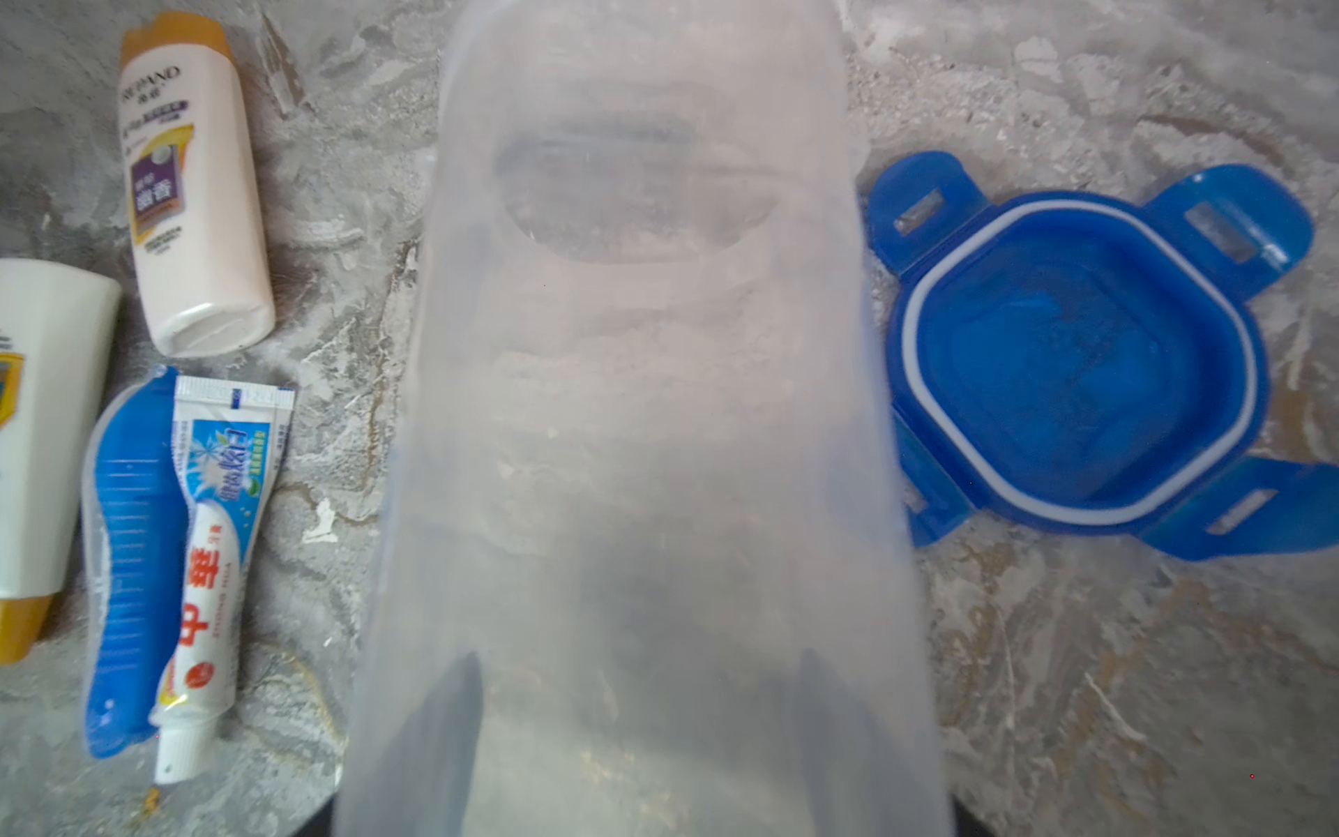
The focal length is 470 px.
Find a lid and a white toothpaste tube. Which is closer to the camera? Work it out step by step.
Lid: at (1081, 373), depth: about 12.8 cm
White toothpaste tube: at (230, 420), depth: about 15.4 cm
Depths: 12.8 < 15.4
Closer to the camera: lid
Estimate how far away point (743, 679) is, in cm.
12.7
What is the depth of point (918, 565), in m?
0.127
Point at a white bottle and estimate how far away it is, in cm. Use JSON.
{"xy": [197, 234], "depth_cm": 15.5}
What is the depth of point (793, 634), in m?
0.127
